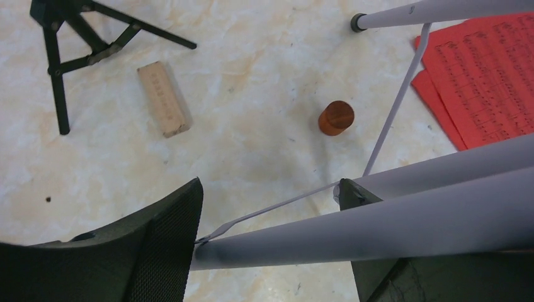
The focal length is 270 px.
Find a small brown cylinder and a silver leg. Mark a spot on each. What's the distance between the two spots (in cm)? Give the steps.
Small brown cylinder: at (336, 119), depth ≈ 26.2 cm
Silver leg: at (416, 12), depth ≈ 20.8 cm
Gap across the image ≈ 9.1 cm
Depth gap = 26.2 − 20.8 = 5.4 cm
Straight-line distance = √(gap across the image² + depth gap²) = √(9.1² + 5.4²) = 10.6 cm
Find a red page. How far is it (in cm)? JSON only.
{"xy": [477, 59], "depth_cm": 32.3}
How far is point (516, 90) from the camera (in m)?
0.318
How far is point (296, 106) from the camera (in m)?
0.293
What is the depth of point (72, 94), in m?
0.274
